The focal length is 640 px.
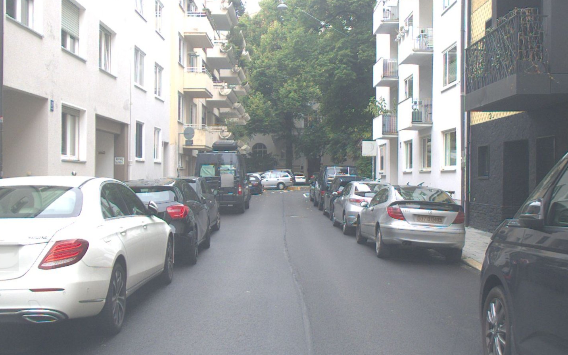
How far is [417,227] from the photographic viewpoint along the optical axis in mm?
12194

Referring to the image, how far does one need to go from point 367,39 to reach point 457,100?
21423mm

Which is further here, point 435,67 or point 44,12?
point 435,67

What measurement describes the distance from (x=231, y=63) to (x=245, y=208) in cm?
2200

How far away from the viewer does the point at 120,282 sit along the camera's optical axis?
6.23 meters

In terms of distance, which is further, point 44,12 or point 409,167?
point 409,167

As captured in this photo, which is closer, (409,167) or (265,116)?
(409,167)

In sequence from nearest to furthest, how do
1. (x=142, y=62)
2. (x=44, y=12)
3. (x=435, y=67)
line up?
(x=44, y=12) → (x=435, y=67) → (x=142, y=62)

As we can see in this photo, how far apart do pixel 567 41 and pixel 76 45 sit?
1316 centimetres

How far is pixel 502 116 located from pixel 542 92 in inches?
205

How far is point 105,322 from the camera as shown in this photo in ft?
19.2

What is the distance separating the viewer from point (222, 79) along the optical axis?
52.7 meters

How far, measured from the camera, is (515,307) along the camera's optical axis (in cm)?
497

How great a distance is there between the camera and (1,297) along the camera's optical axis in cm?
510

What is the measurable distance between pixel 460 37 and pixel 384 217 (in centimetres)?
1030

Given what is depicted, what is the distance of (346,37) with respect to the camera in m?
42.3

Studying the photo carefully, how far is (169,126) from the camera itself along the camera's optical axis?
102 ft

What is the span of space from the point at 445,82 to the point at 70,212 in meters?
19.4

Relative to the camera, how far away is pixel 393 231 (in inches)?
486

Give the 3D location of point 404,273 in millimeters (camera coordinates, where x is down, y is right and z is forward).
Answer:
(1538, 2040, 10798)

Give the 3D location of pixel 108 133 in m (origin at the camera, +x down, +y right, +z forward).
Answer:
(-1.47, -6.14, 22.41)

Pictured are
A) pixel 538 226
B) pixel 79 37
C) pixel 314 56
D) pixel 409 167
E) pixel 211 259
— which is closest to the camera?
pixel 538 226

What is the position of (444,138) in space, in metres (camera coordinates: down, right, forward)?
(-1.36, 5.79, 23.05)
